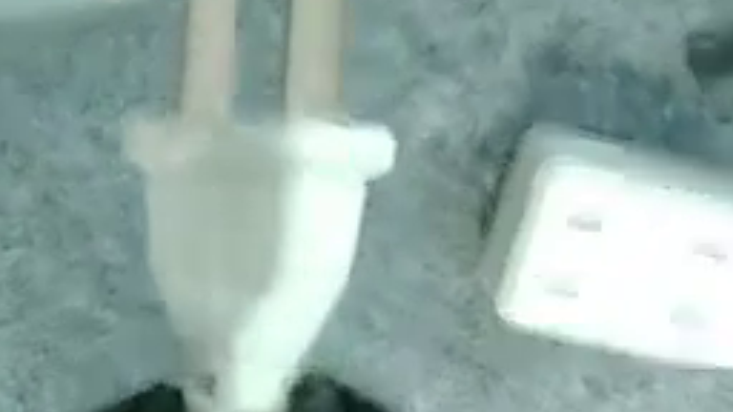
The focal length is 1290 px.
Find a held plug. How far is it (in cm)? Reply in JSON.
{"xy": [250, 218], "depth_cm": 12.9}
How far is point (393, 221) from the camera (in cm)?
22.5
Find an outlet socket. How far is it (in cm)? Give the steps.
Pixel: (654, 250)
Endpoints: (635, 357), (683, 162)
Apparent span = sqrt((683 - 635)**2 + (357 - 162)**2) = 201 px
True span ~ 3.3 cm
Distance from the camera = focal length * true span / apparent span = 1290 * 3.3 / 201 = 21.2 cm
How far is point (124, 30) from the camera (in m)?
0.212
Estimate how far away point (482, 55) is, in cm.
21.4
